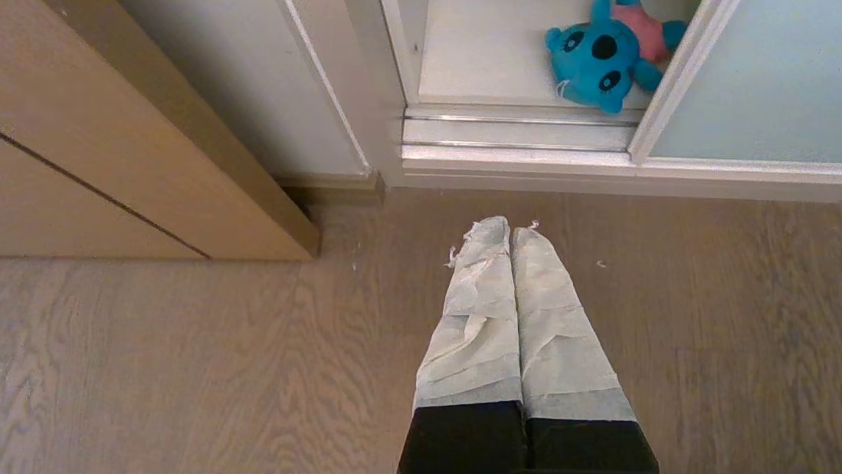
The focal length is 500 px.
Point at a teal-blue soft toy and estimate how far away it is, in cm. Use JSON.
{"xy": [605, 51], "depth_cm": 65.8}
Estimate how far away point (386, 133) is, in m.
0.65
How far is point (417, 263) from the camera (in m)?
0.75
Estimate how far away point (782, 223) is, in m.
0.74
